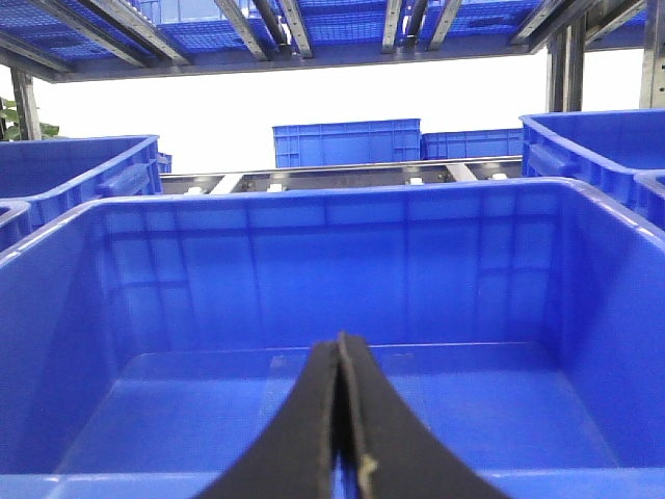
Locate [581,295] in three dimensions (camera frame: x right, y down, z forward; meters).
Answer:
(0.200, 0.046, 0.409)

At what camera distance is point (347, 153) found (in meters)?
1.501

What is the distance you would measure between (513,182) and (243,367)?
0.294 m

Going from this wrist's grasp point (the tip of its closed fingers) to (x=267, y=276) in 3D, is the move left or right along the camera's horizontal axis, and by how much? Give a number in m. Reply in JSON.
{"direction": "left", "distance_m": 0.060}

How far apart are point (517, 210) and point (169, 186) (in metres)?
0.860

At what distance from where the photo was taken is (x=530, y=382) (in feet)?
1.445

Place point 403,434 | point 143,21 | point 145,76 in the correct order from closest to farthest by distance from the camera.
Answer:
point 403,434 < point 143,21 < point 145,76

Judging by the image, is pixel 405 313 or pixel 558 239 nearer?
pixel 558 239

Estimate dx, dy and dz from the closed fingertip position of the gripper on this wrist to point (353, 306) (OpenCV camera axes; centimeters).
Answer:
(2.0, 3.2, 36.3)

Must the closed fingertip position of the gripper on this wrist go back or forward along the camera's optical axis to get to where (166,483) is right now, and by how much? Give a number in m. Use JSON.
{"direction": "forward", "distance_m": 0.046}

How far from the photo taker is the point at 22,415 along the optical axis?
0.342 m

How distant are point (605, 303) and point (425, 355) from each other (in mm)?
167

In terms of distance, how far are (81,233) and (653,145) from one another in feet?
2.493

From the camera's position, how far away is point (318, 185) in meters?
1.136

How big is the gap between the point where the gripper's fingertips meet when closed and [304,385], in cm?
2.6

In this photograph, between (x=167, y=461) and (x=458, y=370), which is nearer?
(x=167, y=461)

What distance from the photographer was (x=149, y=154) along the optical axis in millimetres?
728

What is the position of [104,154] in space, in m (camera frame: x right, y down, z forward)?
(-0.339, -0.126, 0.778)

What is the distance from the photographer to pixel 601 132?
748 millimetres

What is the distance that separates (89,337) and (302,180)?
2.448ft

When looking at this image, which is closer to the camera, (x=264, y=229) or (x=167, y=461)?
(x=167, y=461)

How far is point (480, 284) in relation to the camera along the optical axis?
46.9 centimetres

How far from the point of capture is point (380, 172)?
1.127 m

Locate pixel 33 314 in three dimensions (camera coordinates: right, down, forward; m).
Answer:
(-0.206, 0.053, 0.359)

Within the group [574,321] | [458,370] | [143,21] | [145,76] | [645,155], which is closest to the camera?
[574,321]

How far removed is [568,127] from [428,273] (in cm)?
42.8

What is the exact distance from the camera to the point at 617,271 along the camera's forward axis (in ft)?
1.155
